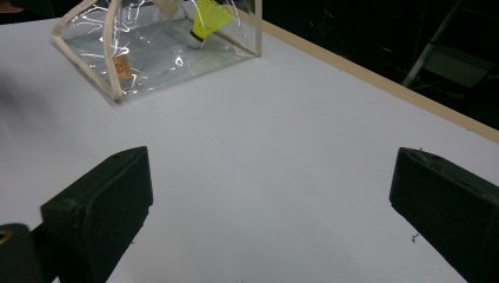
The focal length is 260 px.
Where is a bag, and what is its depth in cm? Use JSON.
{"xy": [142, 44], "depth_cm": 41.7}
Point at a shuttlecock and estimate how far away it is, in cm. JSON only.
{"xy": [212, 17], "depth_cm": 41.2}
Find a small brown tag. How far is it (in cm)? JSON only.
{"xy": [120, 60], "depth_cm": 31.5}
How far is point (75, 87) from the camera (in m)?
0.318
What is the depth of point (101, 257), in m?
0.061
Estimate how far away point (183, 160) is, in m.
0.256
